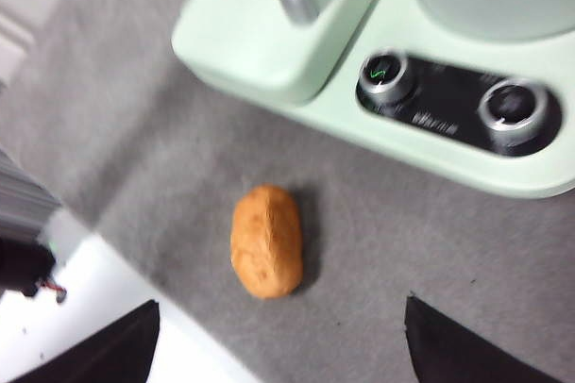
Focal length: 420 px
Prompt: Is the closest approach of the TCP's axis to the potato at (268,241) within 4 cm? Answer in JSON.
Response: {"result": false}

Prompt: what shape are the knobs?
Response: round

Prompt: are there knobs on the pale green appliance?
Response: yes, there are

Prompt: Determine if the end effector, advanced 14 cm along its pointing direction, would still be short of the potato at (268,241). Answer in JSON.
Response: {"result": true}

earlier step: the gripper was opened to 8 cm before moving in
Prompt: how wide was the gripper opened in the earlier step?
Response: it was opened to 8 cm.

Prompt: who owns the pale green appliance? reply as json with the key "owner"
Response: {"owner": "can't tell from the photo"}

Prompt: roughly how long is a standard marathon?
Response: a marathon is about 42.2 kilometres long.

